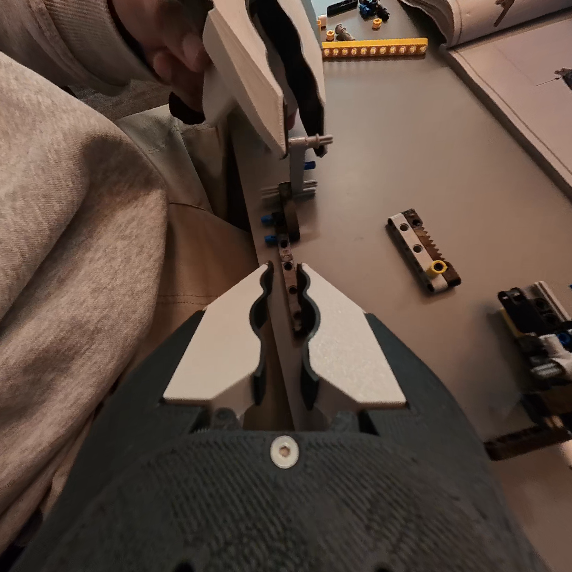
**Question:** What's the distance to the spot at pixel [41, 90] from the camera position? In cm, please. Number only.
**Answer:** 13.6

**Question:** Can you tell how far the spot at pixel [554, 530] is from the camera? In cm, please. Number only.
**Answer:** 10.5

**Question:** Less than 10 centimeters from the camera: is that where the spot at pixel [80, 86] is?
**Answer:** Nope

